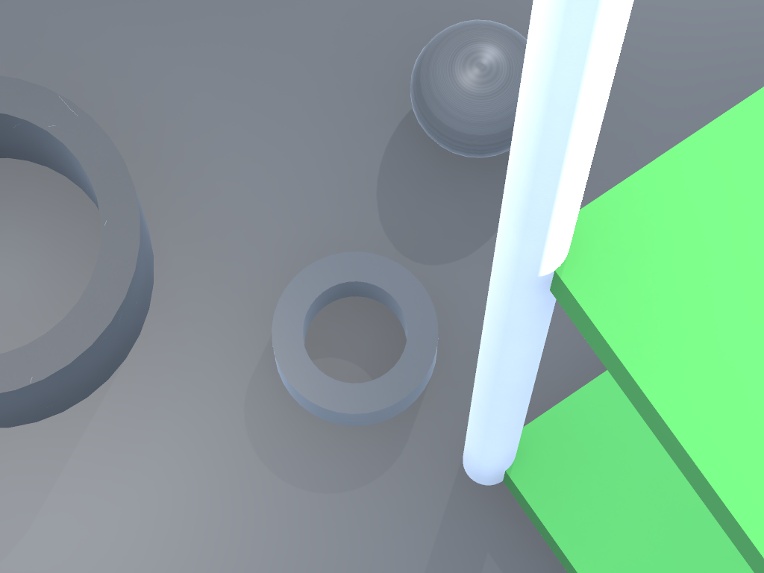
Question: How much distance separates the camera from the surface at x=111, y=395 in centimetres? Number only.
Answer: 82.1

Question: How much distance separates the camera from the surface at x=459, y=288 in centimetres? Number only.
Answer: 83.0

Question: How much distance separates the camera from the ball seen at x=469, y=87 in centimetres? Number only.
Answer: 80.2

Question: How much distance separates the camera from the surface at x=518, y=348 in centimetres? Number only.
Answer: 63.1

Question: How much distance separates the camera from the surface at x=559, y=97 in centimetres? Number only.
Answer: 44.7

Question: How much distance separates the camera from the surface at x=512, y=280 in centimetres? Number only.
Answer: 57.3

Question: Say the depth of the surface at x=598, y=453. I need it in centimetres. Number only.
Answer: 79.9

